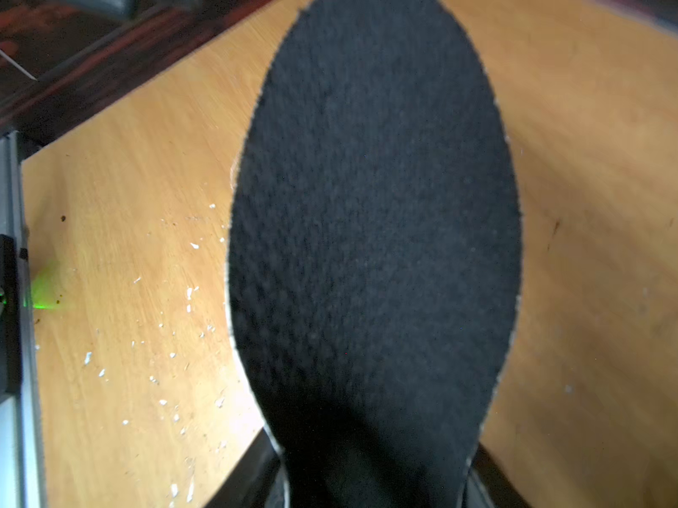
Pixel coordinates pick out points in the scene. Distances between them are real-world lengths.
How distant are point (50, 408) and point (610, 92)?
59.8cm

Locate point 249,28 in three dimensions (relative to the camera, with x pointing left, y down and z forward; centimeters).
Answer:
(13.9, -33.2, 45.5)

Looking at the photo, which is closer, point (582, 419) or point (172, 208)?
point (582, 419)

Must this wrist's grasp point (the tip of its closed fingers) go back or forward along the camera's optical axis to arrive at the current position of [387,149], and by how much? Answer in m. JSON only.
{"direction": "back", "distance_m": 0.034}

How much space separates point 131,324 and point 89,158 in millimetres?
272

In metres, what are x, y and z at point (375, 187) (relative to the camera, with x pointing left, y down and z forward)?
(-0.008, -0.013, 0.061)

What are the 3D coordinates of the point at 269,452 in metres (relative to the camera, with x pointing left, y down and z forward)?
(0.017, 0.047, 0.073)

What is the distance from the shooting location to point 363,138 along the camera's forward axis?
0.196 feet

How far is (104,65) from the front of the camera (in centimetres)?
49.3

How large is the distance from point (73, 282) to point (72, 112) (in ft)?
1.142

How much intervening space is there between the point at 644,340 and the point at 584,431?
0.072 meters

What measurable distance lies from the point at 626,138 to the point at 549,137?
60 millimetres

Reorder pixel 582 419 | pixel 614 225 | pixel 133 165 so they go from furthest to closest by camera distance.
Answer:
pixel 133 165
pixel 614 225
pixel 582 419

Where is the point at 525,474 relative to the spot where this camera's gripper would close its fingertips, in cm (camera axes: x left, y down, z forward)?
(-11.0, 7.9, 7.6)

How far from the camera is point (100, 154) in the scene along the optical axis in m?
0.417

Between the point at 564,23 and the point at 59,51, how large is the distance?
0.707m

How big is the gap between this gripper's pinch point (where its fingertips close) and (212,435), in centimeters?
19.1

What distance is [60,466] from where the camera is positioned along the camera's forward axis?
256 mm

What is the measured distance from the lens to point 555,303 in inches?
7.99

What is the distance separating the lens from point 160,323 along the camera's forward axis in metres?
0.285

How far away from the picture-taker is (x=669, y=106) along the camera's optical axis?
23.9 cm

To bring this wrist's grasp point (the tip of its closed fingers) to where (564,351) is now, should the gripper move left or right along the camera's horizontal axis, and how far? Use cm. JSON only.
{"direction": "right", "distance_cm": 15.2}

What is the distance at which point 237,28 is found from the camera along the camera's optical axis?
18.26 inches

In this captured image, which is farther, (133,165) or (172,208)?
(133,165)

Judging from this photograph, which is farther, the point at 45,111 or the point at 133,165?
the point at 45,111

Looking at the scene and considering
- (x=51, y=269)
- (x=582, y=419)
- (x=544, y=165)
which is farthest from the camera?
(x=51, y=269)

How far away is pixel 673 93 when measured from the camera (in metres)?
0.242
